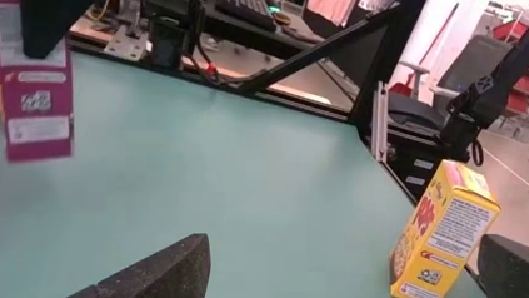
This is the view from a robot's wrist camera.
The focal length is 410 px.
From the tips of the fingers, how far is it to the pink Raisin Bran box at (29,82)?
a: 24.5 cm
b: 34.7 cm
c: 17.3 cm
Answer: a: 24.5 cm
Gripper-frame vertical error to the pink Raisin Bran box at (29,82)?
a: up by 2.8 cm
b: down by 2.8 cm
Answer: a: up by 2.8 cm
